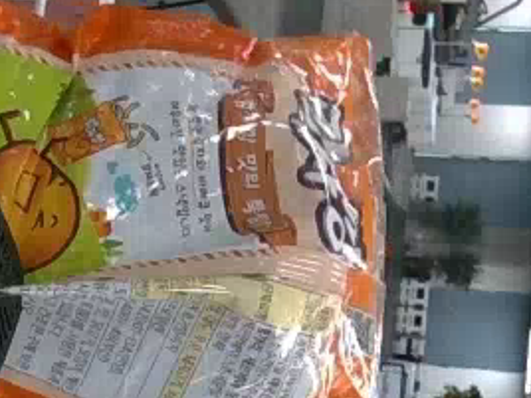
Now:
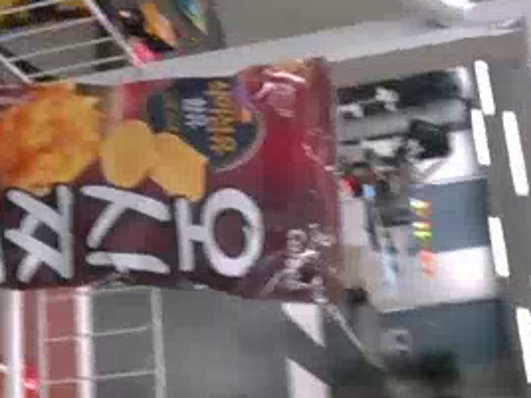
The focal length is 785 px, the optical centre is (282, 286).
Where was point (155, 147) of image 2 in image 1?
out of view
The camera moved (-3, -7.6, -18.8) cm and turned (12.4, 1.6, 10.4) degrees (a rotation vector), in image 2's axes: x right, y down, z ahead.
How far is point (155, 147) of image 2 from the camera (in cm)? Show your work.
Same point in image 1: out of view, so can't triangulate
Estimated depth ≈ 44.5 cm
